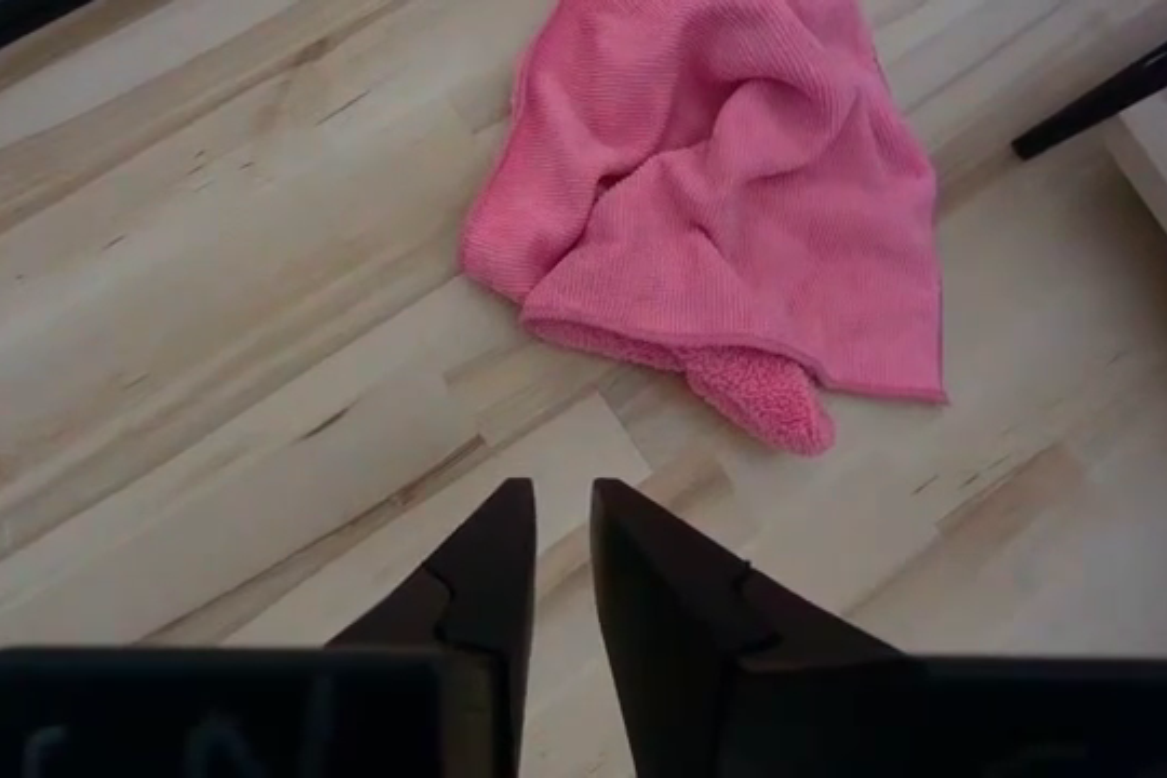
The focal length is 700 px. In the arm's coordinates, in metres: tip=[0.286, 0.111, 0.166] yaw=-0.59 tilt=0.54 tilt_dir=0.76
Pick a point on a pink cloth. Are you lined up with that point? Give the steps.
Pink cloth: pixel (722, 193)
Where the gripper would land: (472, 519)
Error right in the picture ~ 0.093 m
Error up in the picture ~ 0.125 m
Picture right, in the arm's axes = (cos(yaw), sin(yaw)) = (cos(-0.59), sin(-0.59)) = (0.831, -0.556)
Picture up, in the arm's axes = (-sin(yaw), cos(yaw)) = (0.556, 0.831)
Move = error right * picture right + error up * picture up = 0.093 * (0.831, -0.556) + 0.125 * (0.556, 0.831) = (0.147, 0.052) m
Target = tip + move = (0.286, 0.111) + (0.147, 0.052) = (0.433, 0.163) m
Length of the move = sqrt(0.147**2 + 0.052**2) = 0.156 m
Lined up (within 0.02 m)? 0.156 >= 0.02, so no
